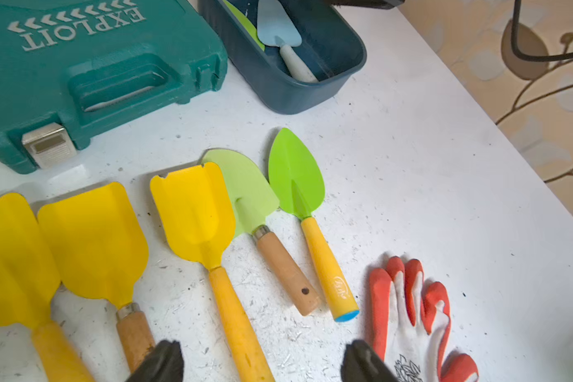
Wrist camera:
Question: The pale blue trowel near (277, 31): offset from the fingertips, in the hand frame in cm?
Answer: 2.2cm to the right, then 10.9cm up, then 42.7cm forward

